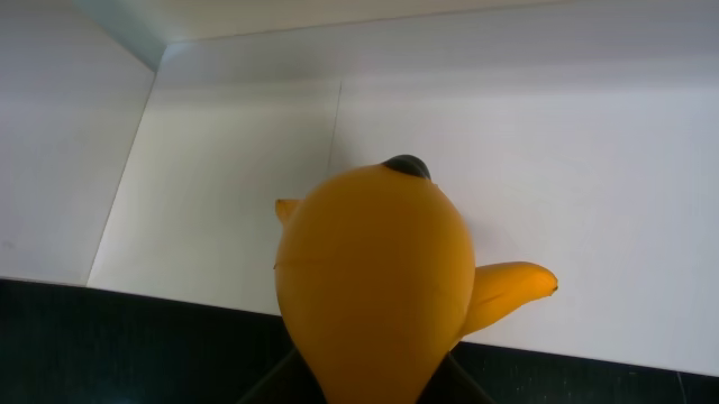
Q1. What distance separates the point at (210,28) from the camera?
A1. roughly 27.1 cm

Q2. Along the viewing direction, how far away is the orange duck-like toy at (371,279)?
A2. roughly 7.6 cm

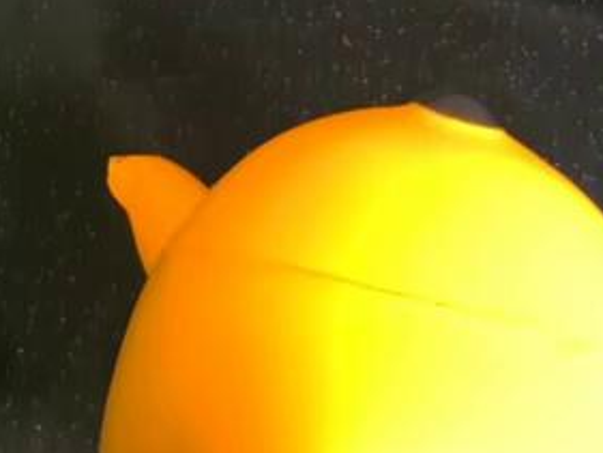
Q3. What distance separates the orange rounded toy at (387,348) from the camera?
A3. roughly 6.9 cm

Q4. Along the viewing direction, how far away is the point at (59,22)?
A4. roughly 20.3 cm

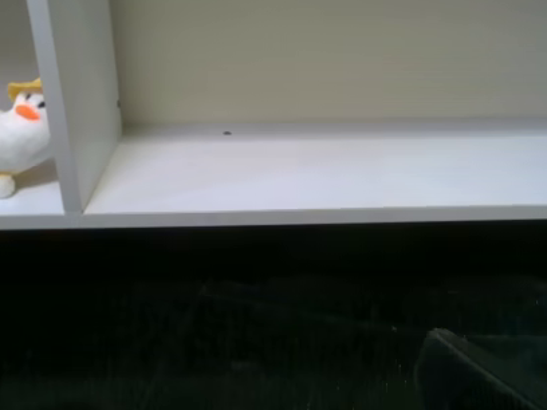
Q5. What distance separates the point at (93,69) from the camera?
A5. roughly 33.1 cm

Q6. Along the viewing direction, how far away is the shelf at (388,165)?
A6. roughly 39.2 cm

